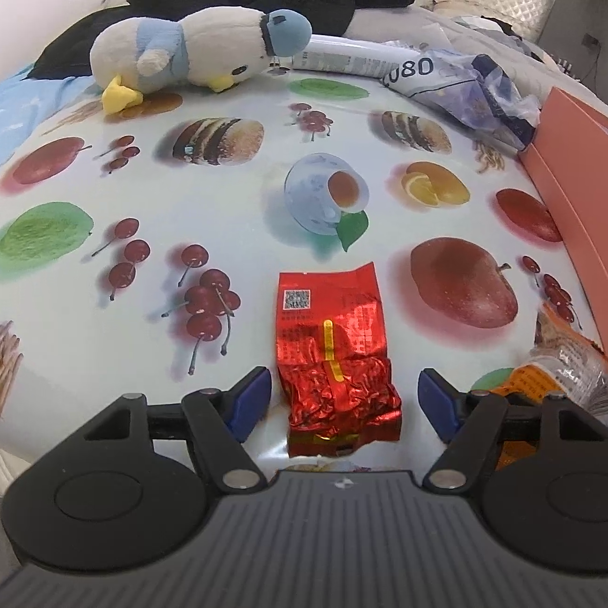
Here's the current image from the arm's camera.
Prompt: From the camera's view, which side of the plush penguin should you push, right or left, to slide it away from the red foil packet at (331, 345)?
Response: right

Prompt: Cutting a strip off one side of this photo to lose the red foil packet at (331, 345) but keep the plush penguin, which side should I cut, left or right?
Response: right

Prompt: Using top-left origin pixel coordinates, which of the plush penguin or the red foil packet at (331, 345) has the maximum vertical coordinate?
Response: the red foil packet

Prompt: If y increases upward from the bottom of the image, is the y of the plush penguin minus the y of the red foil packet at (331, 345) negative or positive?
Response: positive

